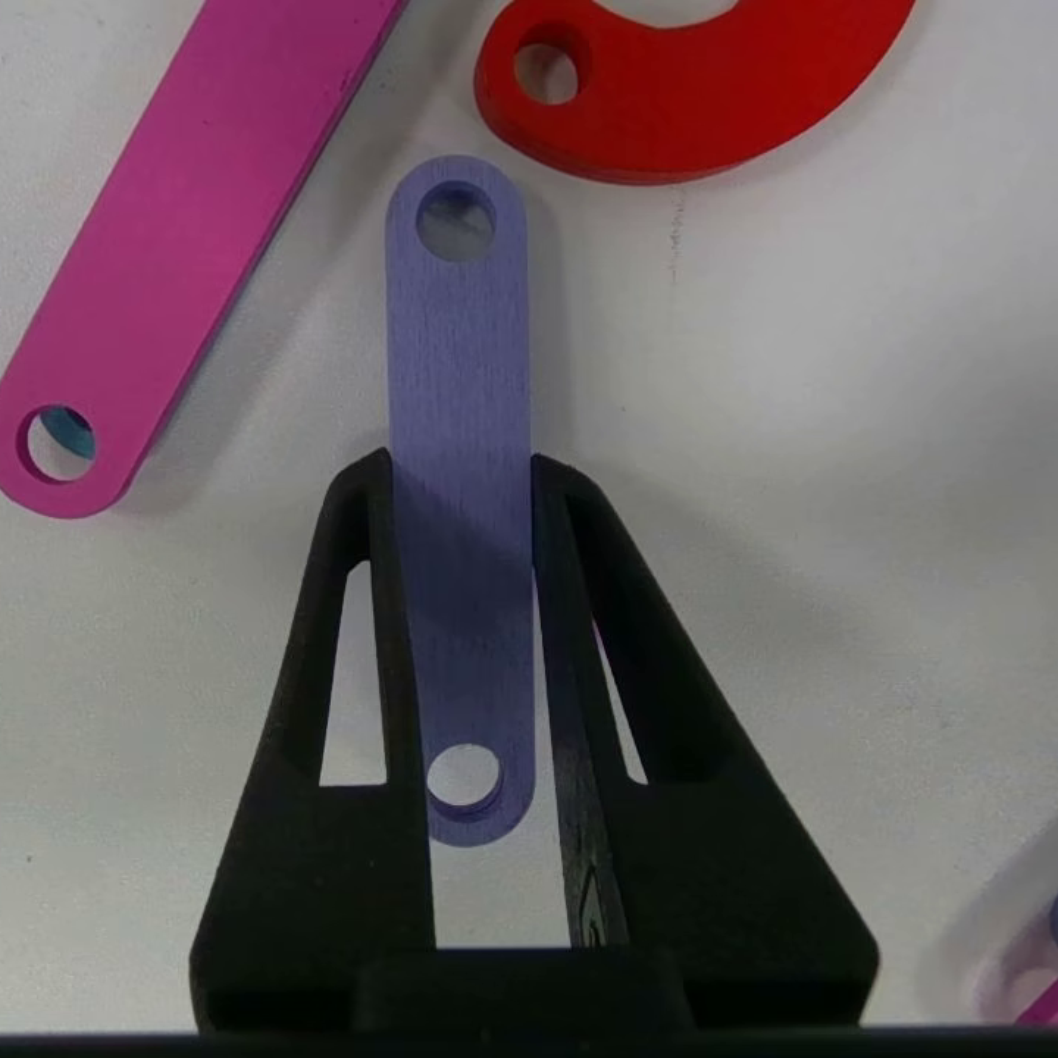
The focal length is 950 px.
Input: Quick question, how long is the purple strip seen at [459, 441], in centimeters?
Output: I make the purple strip seen at [459, 441] about 8.7 centimeters.
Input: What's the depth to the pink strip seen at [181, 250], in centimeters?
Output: 11.5 centimeters or so.
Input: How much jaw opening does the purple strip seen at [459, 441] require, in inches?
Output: Approximately 0.7 inches.
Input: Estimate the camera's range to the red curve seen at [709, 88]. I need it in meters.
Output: 0.120 meters, roughly.
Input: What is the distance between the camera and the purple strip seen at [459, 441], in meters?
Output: Approximately 0.114 meters.
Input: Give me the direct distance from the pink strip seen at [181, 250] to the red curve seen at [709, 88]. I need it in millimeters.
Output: My estimate is 70 millimeters.
